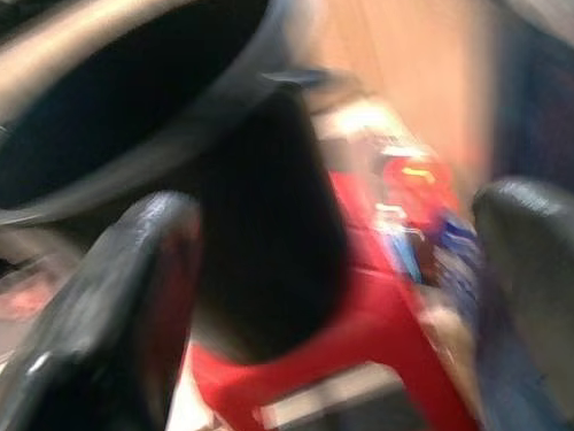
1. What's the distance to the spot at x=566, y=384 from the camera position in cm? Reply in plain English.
The depth is 7.1 centimeters.
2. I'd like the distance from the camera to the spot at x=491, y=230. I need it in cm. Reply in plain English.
Looks like 9.4 centimeters.
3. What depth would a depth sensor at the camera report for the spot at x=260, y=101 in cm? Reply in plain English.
Estimated at 26.2 centimeters.
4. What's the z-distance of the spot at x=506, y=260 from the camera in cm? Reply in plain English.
8.8 centimeters from the camera.
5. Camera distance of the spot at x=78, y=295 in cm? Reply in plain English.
Around 6.3 centimeters.
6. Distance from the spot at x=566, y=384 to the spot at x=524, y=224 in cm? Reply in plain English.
~2.7 centimeters
